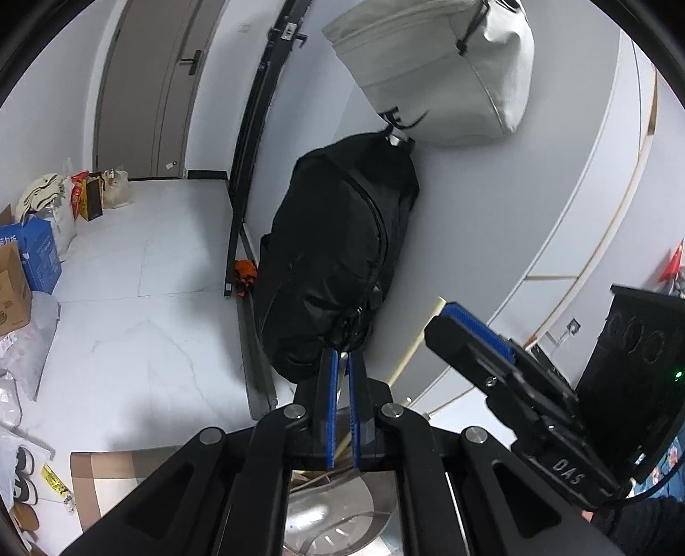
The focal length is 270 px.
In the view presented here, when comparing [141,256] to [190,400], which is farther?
[141,256]

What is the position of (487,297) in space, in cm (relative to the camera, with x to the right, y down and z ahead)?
(18.5, 2.3, 30.9)

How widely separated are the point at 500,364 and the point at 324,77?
0.86 m

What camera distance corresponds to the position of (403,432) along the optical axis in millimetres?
67

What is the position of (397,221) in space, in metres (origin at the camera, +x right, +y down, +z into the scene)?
(0.075, -0.078, 0.357)

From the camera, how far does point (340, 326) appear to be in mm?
409

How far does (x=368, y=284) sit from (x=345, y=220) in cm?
8.9

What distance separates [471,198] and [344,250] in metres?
0.18

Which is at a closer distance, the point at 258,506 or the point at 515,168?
the point at 258,506

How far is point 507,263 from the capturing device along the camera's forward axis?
0.928 ft

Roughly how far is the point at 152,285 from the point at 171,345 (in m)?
0.33

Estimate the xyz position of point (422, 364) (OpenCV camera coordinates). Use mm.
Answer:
(129, 139, 404)

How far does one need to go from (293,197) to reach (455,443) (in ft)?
1.36

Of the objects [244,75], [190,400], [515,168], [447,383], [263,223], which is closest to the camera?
[515,168]

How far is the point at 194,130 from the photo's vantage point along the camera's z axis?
1.66m

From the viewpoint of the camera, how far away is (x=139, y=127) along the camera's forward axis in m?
1.39

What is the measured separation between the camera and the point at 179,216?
1.39 m

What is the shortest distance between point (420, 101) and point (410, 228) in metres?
0.21

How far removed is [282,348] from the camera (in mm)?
465

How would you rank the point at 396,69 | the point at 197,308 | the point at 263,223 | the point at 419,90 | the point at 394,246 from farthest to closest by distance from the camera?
the point at 263,223 → the point at 197,308 → the point at 394,246 → the point at 419,90 → the point at 396,69

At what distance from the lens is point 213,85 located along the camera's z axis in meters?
1.48

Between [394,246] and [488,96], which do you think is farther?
[394,246]

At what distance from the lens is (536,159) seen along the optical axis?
232mm
